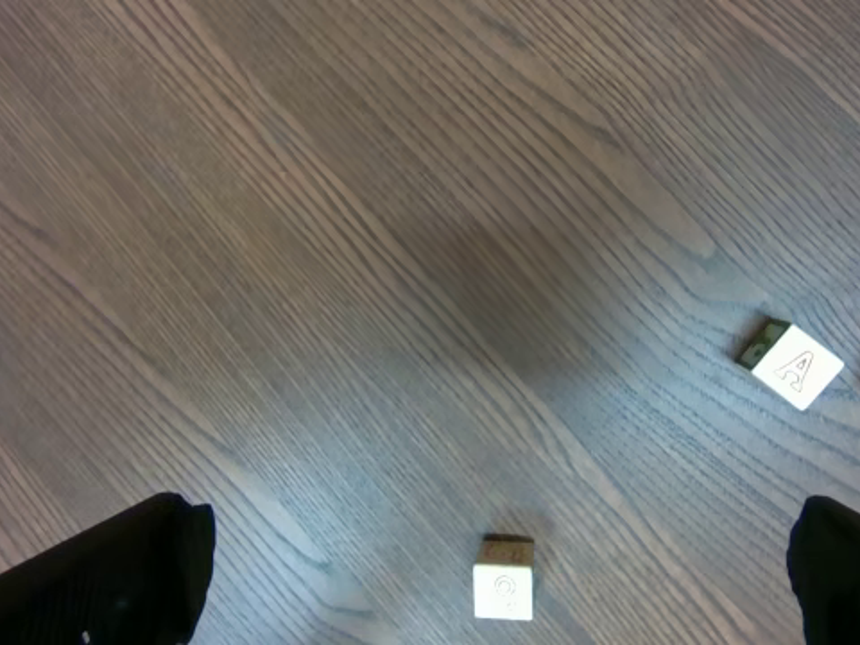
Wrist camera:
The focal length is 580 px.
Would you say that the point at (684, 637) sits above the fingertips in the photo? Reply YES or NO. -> NO
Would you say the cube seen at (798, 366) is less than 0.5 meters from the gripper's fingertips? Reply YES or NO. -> YES
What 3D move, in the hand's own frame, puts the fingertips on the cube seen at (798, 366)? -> 0.151 meters to the right / 0.066 meters down / 0.166 meters forward
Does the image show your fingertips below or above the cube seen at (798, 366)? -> below
